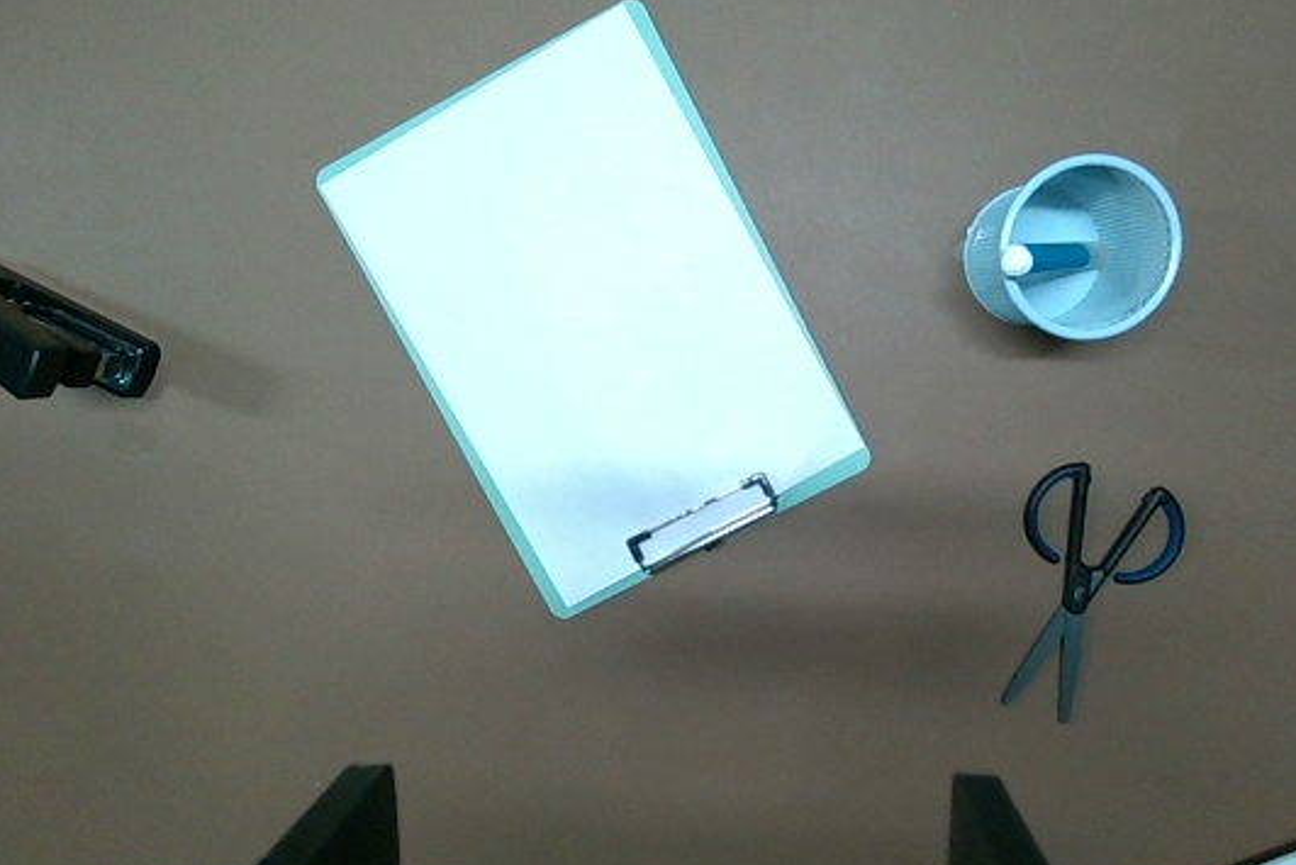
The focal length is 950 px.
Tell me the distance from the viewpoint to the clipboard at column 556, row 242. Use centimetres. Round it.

56 cm

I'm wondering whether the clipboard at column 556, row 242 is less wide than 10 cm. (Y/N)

N

